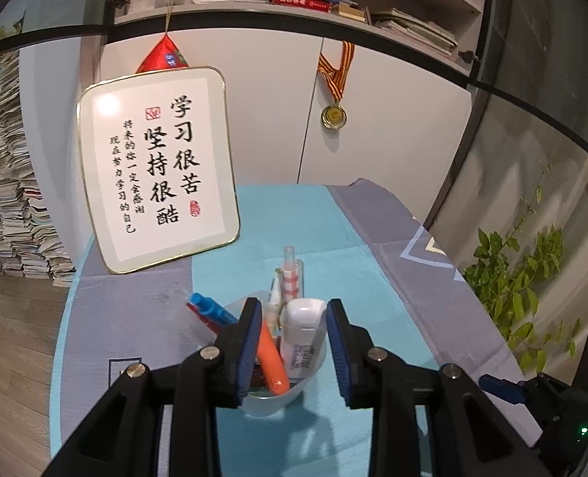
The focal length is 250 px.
**What's the depth of the medal at 333,115 in this frame? Round it. Tell me briefly.**
Around 22 in.

**What's the depth of the red-checked pen at 292,276 in this frame? Round it. Tell me briefly.**
Around 6 in.

**What's the depth of the orange marker at 271,360 in this frame? Round it. Tell me briefly.**
Around 5 in.

**What's the depth of the blue pen at 210,307 in this frame? Round it. Tell me briefly.**
Around 5 in.

**What's the depth of the barcode label at 303,357 in this frame? Round it. Tell me briefly.**
Around 5 in.

